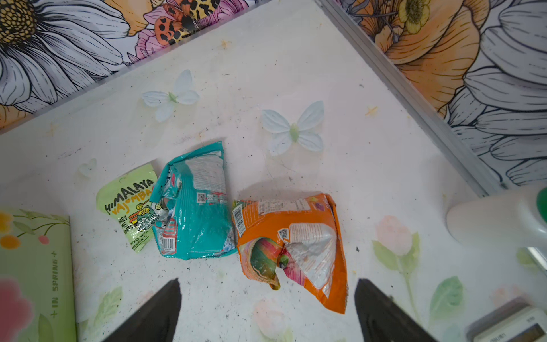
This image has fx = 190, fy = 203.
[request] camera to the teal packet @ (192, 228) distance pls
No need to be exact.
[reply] 228 millimeters.
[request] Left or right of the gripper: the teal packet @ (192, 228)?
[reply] Left.
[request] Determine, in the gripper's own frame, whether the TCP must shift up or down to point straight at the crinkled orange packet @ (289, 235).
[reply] Down.
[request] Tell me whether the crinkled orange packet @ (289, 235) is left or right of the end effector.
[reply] Right.
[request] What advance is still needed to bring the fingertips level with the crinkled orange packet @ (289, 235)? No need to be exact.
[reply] 83 millimeters.
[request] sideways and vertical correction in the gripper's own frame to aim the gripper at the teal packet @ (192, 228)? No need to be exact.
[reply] 87 millimeters left / 62 millimeters down.
